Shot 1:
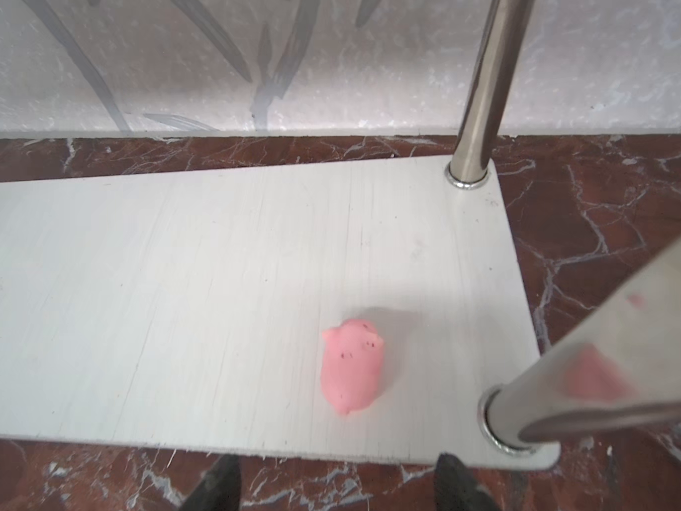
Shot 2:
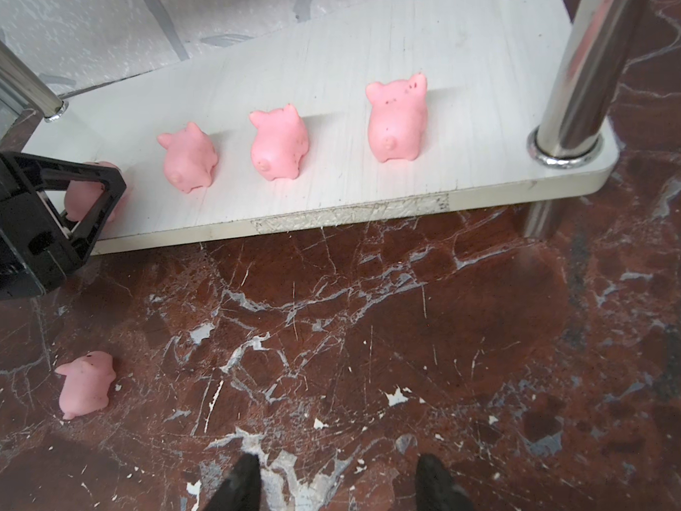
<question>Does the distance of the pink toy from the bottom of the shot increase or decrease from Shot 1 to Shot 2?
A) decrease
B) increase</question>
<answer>B</answer>
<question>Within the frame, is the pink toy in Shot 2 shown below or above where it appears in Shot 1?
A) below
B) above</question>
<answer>B</answer>
